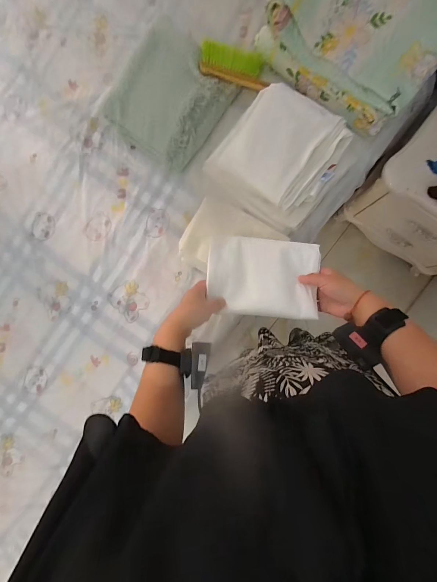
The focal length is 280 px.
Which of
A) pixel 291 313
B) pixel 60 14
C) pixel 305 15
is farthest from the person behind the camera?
pixel 60 14

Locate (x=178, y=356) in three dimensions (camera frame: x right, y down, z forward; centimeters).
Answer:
(-6.0, 9.8, 41.6)

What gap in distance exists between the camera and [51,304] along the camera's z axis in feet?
2.821

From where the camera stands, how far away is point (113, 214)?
84.6 centimetres

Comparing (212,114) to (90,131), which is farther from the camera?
(90,131)

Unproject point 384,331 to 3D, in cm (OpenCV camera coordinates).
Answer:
(23.6, 5.8, 39.5)

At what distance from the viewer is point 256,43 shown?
0.753 meters

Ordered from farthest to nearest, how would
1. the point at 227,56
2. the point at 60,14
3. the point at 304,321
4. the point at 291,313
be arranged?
1. the point at 304,321
2. the point at 60,14
3. the point at 227,56
4. the point at 291,313

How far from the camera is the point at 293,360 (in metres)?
0.487

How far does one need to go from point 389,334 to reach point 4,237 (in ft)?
3.500

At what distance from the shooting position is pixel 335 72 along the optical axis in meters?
0.708

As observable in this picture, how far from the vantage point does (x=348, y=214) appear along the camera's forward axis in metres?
1.199

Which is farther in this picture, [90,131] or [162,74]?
[90,131]

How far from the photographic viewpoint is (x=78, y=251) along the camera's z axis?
33.36 inches

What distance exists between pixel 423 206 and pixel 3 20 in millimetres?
1405

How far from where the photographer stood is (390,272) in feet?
3.944

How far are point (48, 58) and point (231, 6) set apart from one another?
1.855 ft

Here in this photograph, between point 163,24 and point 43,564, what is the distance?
1070 mm

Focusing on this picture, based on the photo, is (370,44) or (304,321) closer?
(370,44)

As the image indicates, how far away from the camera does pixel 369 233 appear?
3.813 feet

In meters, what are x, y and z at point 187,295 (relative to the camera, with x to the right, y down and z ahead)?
(-0.055, 0.008, 0.488)

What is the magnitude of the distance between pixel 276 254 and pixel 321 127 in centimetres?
35.9

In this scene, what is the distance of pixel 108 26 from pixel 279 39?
52.7 cm
